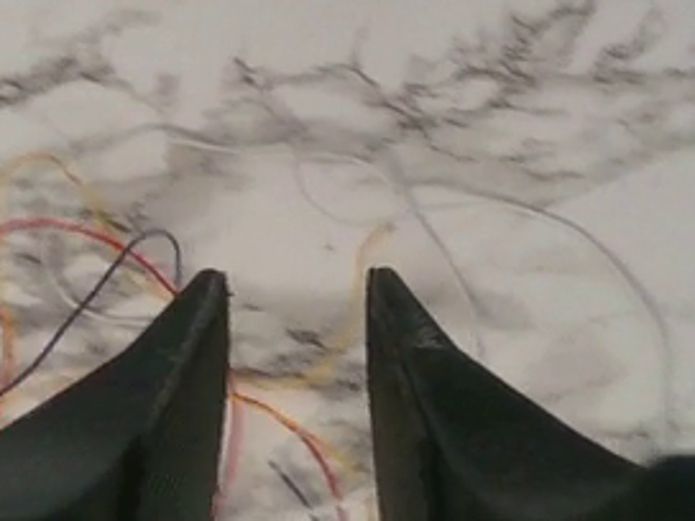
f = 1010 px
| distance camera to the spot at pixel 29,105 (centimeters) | 44.8 |
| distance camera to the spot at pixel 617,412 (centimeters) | 34.2 |
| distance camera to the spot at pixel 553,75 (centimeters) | 37.9 |
